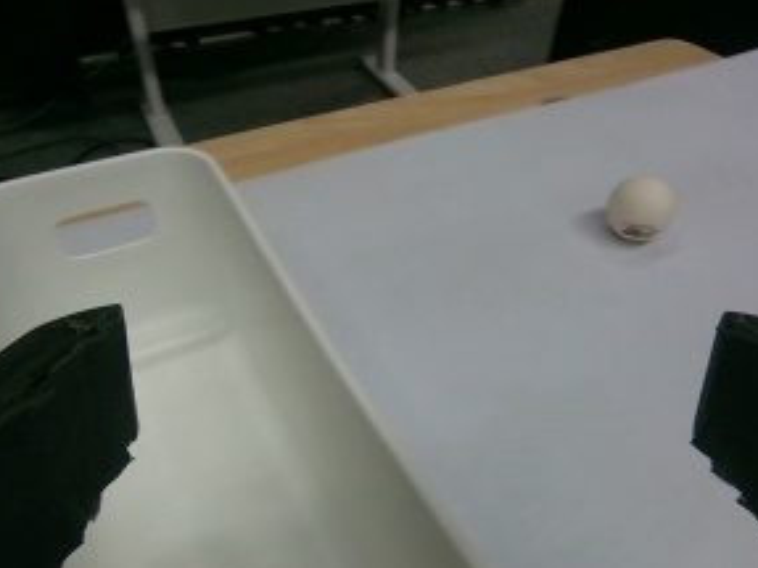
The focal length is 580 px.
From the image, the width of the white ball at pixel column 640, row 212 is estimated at 3.9 cm.
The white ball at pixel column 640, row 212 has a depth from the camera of 34.3 cm.
